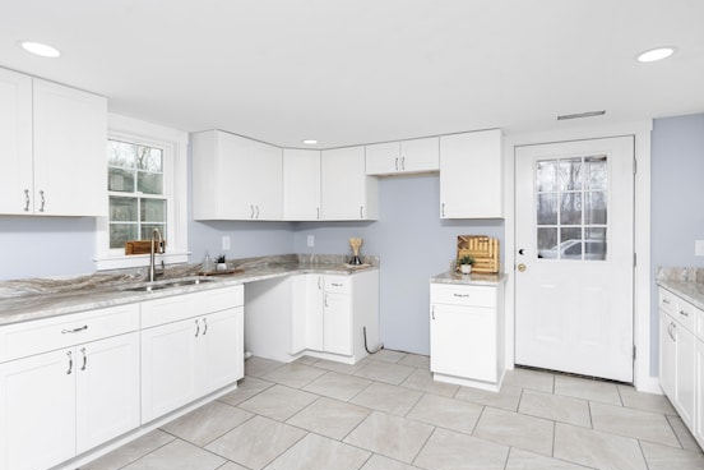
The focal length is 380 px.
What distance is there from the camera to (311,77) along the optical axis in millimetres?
2148

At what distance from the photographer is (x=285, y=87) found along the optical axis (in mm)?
2312

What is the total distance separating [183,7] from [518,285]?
3207 mm

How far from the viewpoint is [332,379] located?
130 inches

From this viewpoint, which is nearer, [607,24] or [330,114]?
[607,24]

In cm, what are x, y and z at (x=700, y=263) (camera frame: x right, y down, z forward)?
(261, 21, 276)

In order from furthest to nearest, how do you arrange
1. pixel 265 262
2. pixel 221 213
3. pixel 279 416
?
pixel 265 262, pixel 221 213, pixel 279 416

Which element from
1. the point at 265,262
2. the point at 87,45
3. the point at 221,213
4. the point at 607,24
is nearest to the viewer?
the point at 607,24

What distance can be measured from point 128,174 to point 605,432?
3.85 meters

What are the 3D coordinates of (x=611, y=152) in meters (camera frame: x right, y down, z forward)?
(2.13, -0.67, 3.04)

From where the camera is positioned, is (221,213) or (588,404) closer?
(588,404)

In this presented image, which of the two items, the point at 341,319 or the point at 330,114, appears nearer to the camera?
the point at 330,114

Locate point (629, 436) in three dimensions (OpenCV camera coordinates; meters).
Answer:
(1.72, 1.24, 2.32)

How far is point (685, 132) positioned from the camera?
110 inches

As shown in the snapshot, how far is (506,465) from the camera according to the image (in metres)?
2.08

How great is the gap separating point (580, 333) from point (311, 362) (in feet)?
7.99

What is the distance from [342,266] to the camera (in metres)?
4.05

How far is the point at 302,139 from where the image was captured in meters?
3.64

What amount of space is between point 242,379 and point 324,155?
7.56 feet

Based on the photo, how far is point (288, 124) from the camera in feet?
10.3

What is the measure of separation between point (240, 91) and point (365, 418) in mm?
2301

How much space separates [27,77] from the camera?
2.16 m

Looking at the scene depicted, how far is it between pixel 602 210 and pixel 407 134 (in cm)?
176
